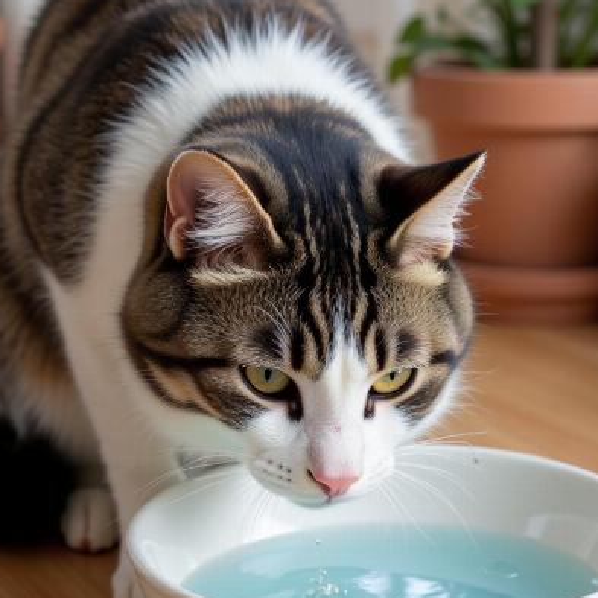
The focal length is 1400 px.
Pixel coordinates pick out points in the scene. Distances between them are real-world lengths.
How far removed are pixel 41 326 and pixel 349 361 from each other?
58 centimetres

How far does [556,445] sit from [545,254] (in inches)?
24.3

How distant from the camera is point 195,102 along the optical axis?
4.31 ft

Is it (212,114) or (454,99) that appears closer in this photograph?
(212,114)

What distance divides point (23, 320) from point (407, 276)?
58 cm

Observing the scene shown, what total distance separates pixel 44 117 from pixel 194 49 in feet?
0.72

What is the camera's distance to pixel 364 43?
11.2ft

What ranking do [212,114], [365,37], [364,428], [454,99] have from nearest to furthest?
[364,428], [212,114], [454,99], [365,37]

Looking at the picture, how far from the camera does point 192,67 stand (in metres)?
1.35

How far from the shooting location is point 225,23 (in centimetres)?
139

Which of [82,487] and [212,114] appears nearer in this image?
[212,114]

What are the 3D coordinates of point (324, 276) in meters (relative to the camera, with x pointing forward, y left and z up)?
(1.07, -0.02, 0.02)

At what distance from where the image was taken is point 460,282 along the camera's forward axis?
121 cm

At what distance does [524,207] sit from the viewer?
2261mm

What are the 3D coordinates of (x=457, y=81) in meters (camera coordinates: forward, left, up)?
(2.23, -0.25, 0.34)

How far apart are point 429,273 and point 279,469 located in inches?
8.3

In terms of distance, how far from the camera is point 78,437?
1.57 meters

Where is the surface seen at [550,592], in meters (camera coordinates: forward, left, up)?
(1.14, -0.20, -0.24)

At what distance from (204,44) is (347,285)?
1.30 feet

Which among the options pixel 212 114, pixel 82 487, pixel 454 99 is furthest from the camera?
pixel 454 99

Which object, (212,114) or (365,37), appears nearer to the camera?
(212,114)

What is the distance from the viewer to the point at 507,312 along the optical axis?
2.29 metres

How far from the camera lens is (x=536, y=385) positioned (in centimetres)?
196
